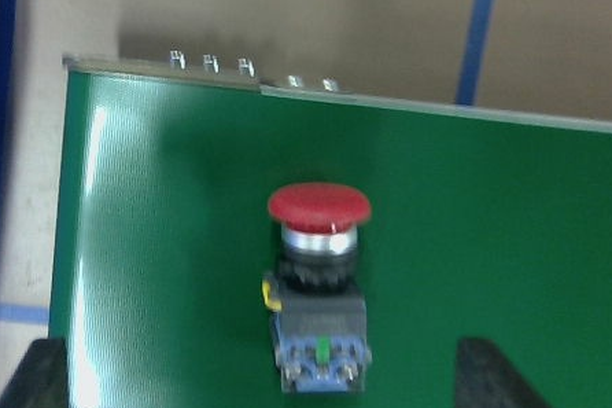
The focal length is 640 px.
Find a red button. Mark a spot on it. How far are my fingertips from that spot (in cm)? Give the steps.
Where the fingertips would meet: at (267, 350), depth ≈ 16.0 cm
Red button: at (316, 208), depth ≈ 25.8 cm
Ahead = object depth - fingertip depth = 25.8 - 16.0 = 9.8 cm
Right of the fingertips ≈ 2.8 cm
Down from the fingertips ≈ -2.3 cm
Straight-line distance = sqrt(ahead^2 + right^2 + down^2) = sqrt(9.8^2 + 2.8^2 + (-2.3)^2) = 10.4 cm
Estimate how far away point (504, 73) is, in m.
0.33
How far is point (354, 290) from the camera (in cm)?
26.5
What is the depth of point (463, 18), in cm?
32.6
